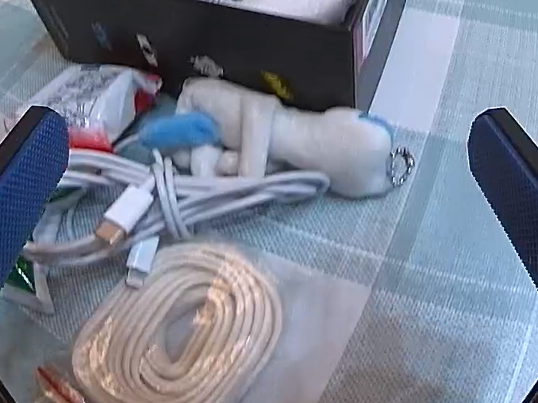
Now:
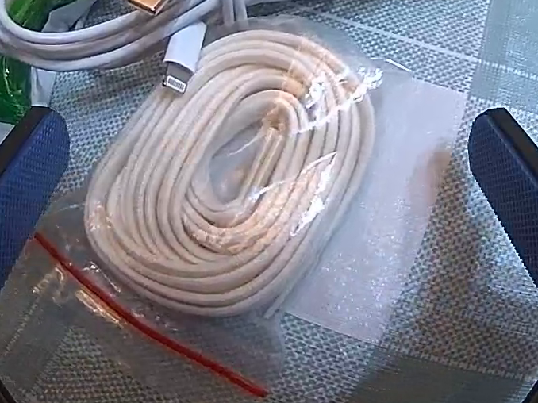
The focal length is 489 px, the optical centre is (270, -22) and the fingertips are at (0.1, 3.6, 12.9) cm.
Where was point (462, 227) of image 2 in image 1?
[354, 388]
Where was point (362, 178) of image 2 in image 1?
[273, 352]
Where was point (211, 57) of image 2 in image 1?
[161, 262]
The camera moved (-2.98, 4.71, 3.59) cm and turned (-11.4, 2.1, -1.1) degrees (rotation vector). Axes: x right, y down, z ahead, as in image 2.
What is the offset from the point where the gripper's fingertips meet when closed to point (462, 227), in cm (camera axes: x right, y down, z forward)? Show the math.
Same point in image 1: (354, 388)
Lens distortion: large, but it mostly cancels out here
Without the rotation = (354, 388) rotated by (11.4, -2.1, 1.1) degrees = (320, 244)
Shift in x = 320 - 462 = -142 px
Pixels from centre = 320 - 270 = 50 px
Depth = (focal length * move right - pixels from centre * move ahead) / shift = (489 * (-2.98) - 50 * 3.59) / (-142) = (-1457.22 - 179.5) / (-142) = -1636.72 / (-142) = 11.5 cm
Right of the camera: about 5.3 cm
Down from the camera: about 6.9 cm
From the fingertips = (right, down, depth) - fingertips = (5.3, 6.9, 11.5) - (0.1, 3.6, 12.9) = (5.2, 3.3, -1.4) cm
Is that point where the fingertips would close? no
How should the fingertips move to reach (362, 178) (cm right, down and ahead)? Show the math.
Same point in image 1: (273, 352)
Lens distortion: large, but it mostly cancels out here
Without the rotation = (273, 352) rotated by (11.4, -2.1, 1.1) degrees = (250, 217)
Shift in x = 250 - 362 = -112 px
Pixels from centre = 250 - 270 = -20 px
Depth = (focal length * move right - pixels from centre * move ahead) / shift = (489 * (-2.98) - (-20) * 3.59) / (-112) = (-1457.22 - (-71.8)) / (-112) = -1385.42 / (-112) = 12.4 cm
Right of the camera: about 2.5 cm
Down from the camera: about 5.5 cm
From the fingertips = (right, down, depth) - fingertips = (2.5, 5.5, 12.4) - (0.1, 3.6, 12.9) = (2.4, 1.9, -0.5) cm
Is that point where the fingertips would close? maybe
